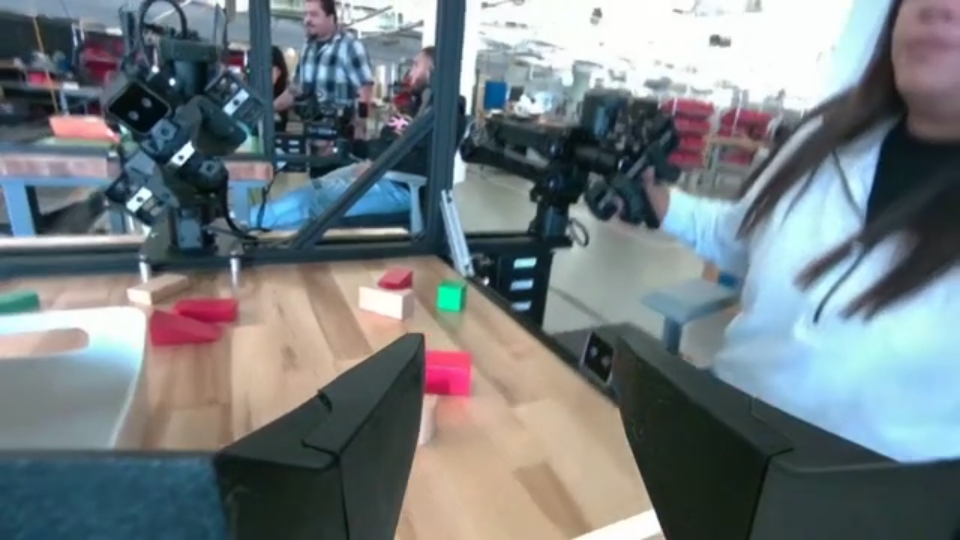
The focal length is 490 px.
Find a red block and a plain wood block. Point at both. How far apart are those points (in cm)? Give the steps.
Red block: pixel (447, 362), depth ≈ 44.6 cm
Plain wood block: pixel (384, 302), depth ≈ 59.1 cm
Difference in the image plane ≈ 9.9 cm
Depth difference = 59.1 - 44.6 = 14.5 cm
Distance = sqrt(difference in the image plane^2 + depth difference^2) = sqrt(9.9^2 + 14.5^2) = 17.6 cm
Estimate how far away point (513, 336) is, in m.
0.571
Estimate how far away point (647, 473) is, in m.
0.092
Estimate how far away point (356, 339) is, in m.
0.529
